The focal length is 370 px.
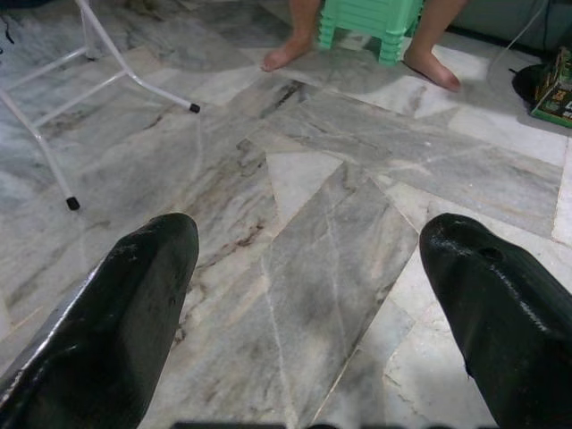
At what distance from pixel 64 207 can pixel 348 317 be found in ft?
2.49

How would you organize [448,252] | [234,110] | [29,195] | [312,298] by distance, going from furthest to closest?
1. [234,110]
2. [29,195]
3. [312,298]
4. [448,252]

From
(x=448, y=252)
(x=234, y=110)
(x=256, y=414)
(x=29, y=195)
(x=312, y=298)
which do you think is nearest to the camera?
(x=448, y=252)

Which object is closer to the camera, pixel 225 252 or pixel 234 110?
pixel 225 252

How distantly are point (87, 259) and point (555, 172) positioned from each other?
1259mm

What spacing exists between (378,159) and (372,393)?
2.029 ft

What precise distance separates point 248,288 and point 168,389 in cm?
25.0

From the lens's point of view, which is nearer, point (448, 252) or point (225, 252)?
point (448, 252)

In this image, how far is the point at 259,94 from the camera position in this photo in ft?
4.00

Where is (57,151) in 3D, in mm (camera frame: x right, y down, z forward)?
(-668, -183, 1053)

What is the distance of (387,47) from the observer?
4.216 feet

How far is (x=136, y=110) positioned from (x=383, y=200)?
2.697ft

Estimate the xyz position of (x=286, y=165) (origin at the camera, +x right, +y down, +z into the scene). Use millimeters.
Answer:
(-4, -137, 1027)

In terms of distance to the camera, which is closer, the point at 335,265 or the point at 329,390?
the point at 329,390

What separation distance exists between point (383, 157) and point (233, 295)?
1.892ft

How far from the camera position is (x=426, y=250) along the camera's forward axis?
0.316 ft

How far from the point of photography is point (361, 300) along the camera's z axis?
79.8 centimetres

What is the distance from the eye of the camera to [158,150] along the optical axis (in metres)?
1.06

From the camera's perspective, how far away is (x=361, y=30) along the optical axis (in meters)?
1.29

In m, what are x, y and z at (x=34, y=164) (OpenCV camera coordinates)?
(-0.713, -0.140, 1.021)

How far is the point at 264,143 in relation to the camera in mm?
1080

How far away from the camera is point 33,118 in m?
1.13

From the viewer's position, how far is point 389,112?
3.828 feet
